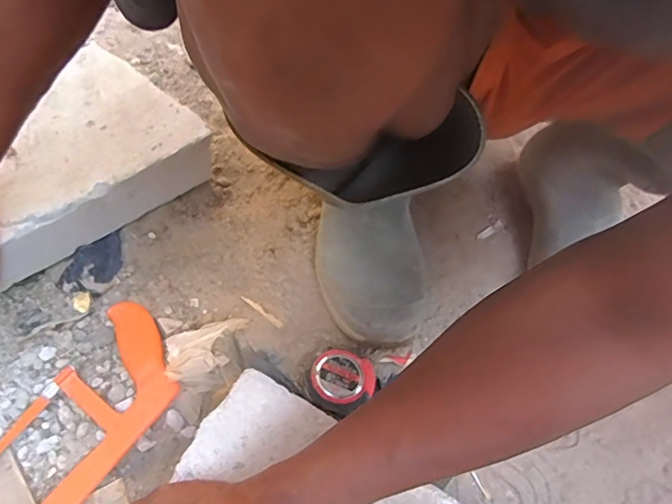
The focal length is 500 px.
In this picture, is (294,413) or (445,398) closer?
(445,398)

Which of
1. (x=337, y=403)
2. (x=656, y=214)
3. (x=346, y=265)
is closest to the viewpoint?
(x=656, y=214)

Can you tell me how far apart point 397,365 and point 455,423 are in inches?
8.32

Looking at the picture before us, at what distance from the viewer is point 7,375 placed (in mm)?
457

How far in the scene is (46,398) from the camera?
17.48 inches

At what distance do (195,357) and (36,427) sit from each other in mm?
161

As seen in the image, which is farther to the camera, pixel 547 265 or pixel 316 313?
pixel 316 313

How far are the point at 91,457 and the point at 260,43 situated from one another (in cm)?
41.7

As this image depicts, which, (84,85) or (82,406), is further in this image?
(84,85)

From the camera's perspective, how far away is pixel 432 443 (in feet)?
0.977

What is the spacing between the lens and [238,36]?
5.84 inches

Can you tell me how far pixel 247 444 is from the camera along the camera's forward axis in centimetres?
38.9

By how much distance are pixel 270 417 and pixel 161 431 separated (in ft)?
0.417

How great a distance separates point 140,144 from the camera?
51.1 cm

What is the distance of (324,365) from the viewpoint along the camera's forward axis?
18.41 inches

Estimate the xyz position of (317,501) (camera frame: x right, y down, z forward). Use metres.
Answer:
(-0.012, 0.156, 0.316)

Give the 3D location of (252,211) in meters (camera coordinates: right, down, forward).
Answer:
(-0.098, -0.047, 0.579)

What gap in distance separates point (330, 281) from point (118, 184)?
0.235m

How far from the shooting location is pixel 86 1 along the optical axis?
33.6cm

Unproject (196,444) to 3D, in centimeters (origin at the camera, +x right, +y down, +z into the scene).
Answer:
(-11.0, 15.2, 38.5)

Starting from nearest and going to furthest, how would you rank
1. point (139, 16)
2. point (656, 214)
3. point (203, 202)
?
point (139, 16), point (656, 214), point (203, 202)

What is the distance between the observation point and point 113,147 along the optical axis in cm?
50.5

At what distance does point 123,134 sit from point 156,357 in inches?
9.32
